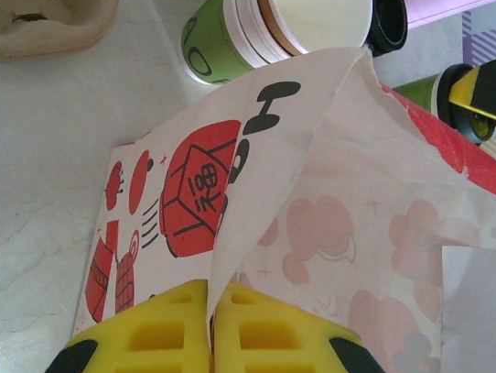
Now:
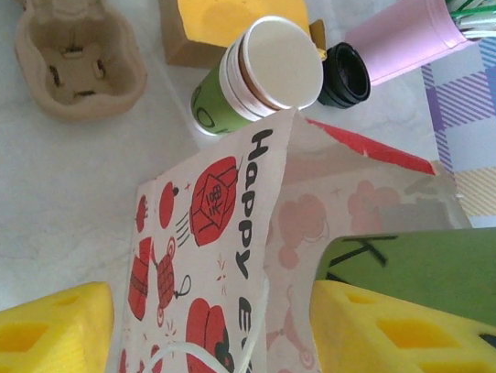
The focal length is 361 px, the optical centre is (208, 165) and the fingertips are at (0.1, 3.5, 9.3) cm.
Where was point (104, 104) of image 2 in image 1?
[52, 35]
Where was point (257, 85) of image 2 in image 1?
[280, 22]
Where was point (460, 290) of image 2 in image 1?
out of view
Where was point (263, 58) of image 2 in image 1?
out of view
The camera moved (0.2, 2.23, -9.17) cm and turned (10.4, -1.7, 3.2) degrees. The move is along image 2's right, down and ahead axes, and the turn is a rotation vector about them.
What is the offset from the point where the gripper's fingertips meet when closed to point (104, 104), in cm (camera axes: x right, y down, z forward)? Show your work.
Match in image 1: (52, 35)
Lens distortion: small
With the camera's turn undone = (52, 35) rotated by (-10.4, 1.7, -3.2) degrees = (66, 114)
Parallax in x = 66 - 104 = -38 px
Pixels from centre = 66 - 208 = -142 px
Depth = (focal length * move right - pixels from centre * move ahead) / parallax = (361 * 0.2 - (-142) * (-9.17)) / (-38) = (72.2 - 1302.14) / (-38) = -1229.94 / (-38) = 32.4 cm
Right of the camera = (x - centre x) * depth / focal length = (104 - 208) * 32.4 / 361 = -9.3 cm
Down from the camera = (y - centre y) * depth / focal length = (104 - 165) * 32.4 / 361 = -5.5 cm
Offset = (right, down, depth) - fingertips = (-9.3, -5.5, 32.4) - (0.1, 3.5, 9.3) = (-9.4, -9.0, 23.1) cm
Would closing now pinch that exact spot? no
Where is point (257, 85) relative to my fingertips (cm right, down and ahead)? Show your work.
Match in image 1: (280, 22)
Lens distortion: small
With the camera's turn undone = (280, 22) rotated by (-10.4, 1.7, -3.2) degrees = (281, 89)
Parallax in x = 281 - 257 = 24 px
Pixels from centre = 281 - 208 = 73 px
Depth = (focal length * move right - pixels from centre * move ahead) / parallax = (361 * 0.2 - 73 * (-9.17)) / 24 = (72.2 - (-669.41)) / 24 = 741.61 / 24 = 30.9 cm
Right of the camera = (x - centre x) * depth / focal length = (257 - 208) * 30.9 / 361 = 4.2 cm
Down from the camera = (y - centre y) * depth / focal length = (85 - 165) * 30.9 / 361 = -6.8 cm
Offset = (right, down, depth) - fingertips = (4.2, -6.8, 30.9) - (0.1, 3.5, 9.3) = (4.1, -10.3, 21.6) cm
Would closing now pinch that exact spot? no
